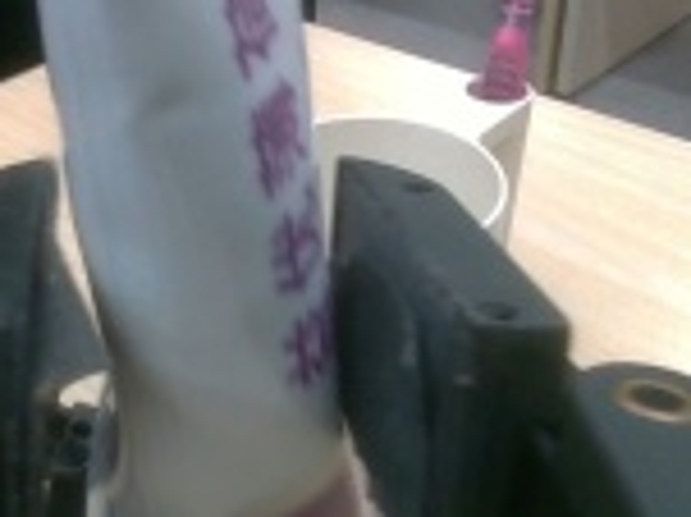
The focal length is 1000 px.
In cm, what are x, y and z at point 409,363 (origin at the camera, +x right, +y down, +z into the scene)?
(0.5, 0.8, 8.4)

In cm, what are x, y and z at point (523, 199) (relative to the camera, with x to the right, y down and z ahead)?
(7.4, -2.7, 46.1)

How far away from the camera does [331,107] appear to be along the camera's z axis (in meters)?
0.527

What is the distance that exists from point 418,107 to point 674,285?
6.46 inches

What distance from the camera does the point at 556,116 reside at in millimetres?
522

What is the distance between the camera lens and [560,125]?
514 millimetres

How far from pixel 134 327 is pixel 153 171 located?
1.02 inches

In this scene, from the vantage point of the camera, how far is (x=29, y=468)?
0.246 ft

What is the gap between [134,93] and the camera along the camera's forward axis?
7.3 centimetres

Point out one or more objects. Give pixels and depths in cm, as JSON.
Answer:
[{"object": "tube", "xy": [189, 84], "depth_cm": 7.3}]

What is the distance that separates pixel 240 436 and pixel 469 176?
21.2 centimetres

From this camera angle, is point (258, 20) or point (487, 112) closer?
point (258, 20)

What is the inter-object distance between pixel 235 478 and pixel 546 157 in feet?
1.323

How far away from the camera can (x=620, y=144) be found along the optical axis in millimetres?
502

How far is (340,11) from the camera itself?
2.163 meters

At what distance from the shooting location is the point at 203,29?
0.237 feet

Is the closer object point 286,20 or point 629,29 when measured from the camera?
point 286,20

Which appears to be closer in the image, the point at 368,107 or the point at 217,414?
the point at 217,414
